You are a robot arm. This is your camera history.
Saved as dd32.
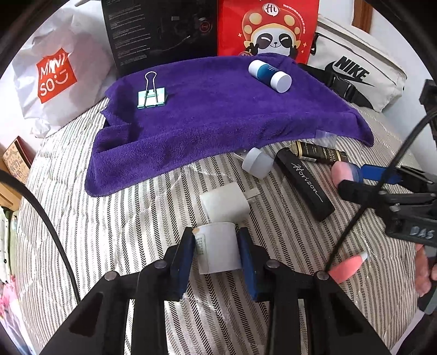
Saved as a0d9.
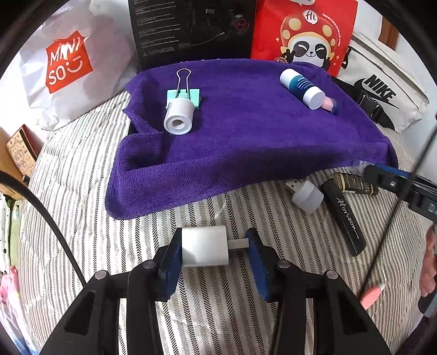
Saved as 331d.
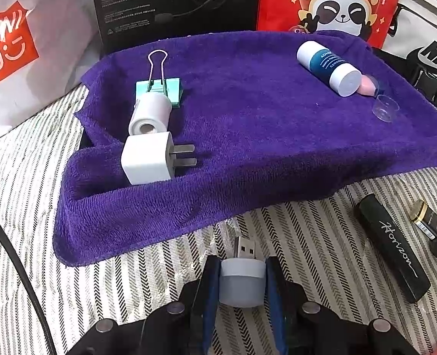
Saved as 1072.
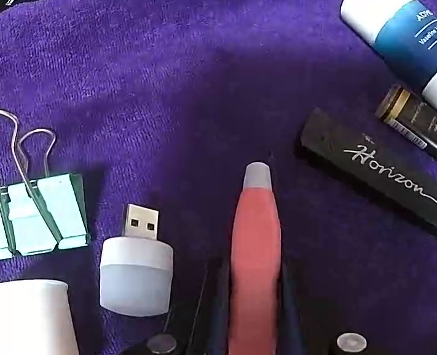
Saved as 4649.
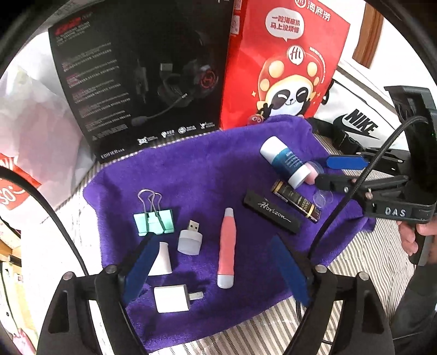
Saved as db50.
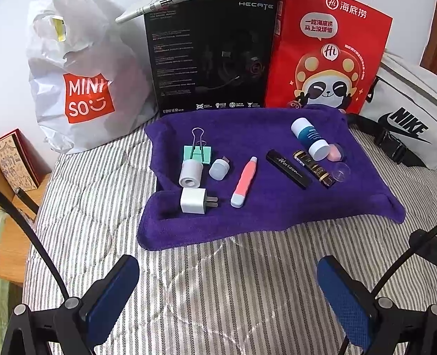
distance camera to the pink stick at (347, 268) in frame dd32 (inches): 4
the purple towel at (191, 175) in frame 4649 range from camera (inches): 9
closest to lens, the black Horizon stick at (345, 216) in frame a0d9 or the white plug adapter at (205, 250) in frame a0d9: white plug adapter
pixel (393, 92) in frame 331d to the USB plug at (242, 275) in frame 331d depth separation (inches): 5
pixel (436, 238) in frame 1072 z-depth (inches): 5
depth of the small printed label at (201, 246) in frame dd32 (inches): 4
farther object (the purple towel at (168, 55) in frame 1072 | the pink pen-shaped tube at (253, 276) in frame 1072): purple towel
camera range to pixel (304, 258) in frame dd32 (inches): 4
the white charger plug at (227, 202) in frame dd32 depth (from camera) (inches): 4
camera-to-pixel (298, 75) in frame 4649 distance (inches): 8
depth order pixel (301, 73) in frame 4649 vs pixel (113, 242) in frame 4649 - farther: pixel (301, 73) in frame 4649
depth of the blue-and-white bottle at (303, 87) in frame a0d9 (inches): 7
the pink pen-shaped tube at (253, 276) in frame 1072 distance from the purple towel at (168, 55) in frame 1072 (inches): 4
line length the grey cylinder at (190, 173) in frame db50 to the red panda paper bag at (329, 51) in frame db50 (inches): 13
